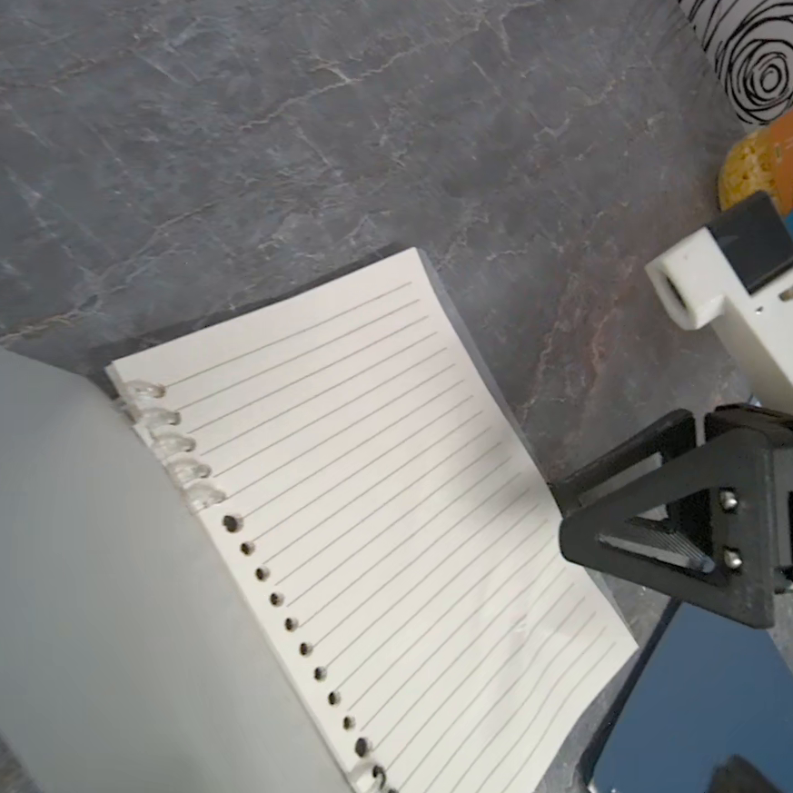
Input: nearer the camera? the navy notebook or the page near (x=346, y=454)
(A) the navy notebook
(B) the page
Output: (B)
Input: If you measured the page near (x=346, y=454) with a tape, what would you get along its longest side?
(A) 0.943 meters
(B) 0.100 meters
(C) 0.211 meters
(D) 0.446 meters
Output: (C)
